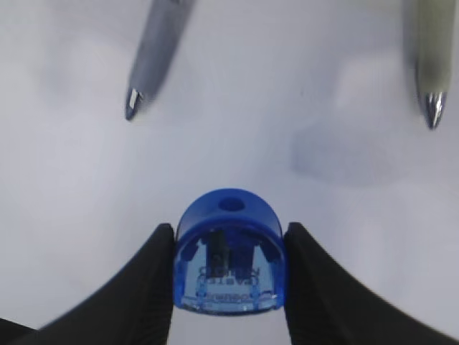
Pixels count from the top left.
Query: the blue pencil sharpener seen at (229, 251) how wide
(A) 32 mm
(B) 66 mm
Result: A
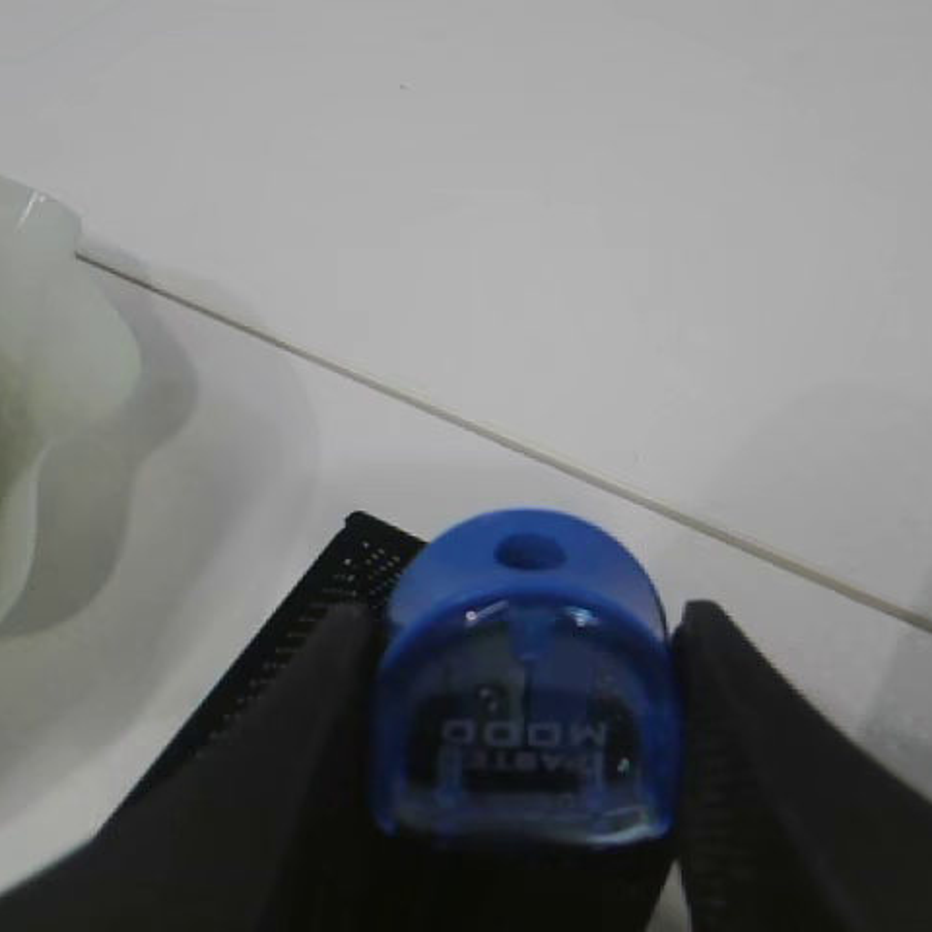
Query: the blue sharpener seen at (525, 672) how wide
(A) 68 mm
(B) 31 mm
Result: B
